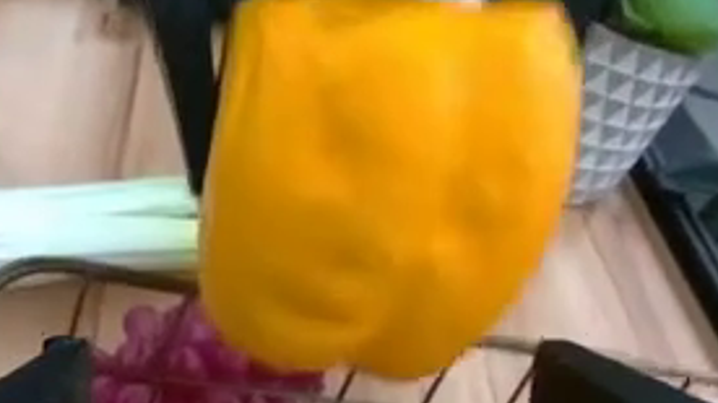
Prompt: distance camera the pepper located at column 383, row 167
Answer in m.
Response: ~0.142 m

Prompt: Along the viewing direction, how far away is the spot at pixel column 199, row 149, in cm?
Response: ~17.5 cm

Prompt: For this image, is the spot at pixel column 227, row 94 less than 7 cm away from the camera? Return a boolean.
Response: False

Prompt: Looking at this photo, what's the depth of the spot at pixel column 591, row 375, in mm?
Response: ~97 mm

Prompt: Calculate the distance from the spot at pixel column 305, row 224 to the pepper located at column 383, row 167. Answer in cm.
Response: ~1.6 cm

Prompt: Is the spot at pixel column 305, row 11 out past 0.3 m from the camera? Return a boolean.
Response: False

